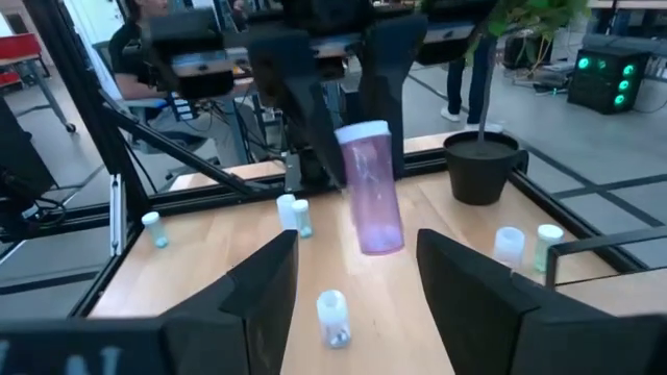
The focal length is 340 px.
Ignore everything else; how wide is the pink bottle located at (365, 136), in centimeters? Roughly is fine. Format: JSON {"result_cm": 2}
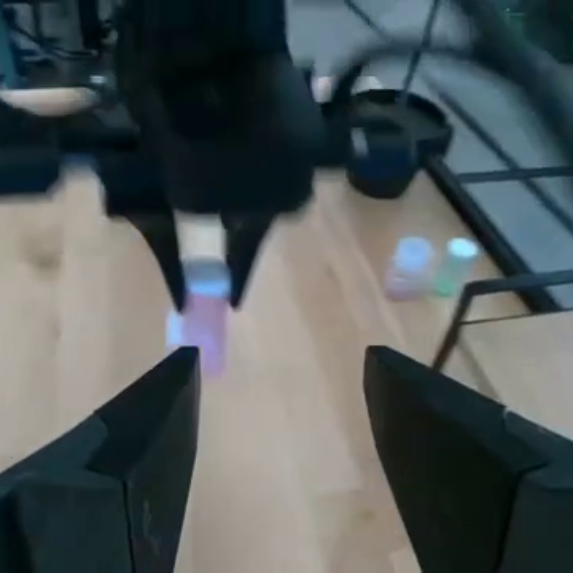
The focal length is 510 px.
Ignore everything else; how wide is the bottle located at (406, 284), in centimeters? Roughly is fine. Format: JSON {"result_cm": 4}
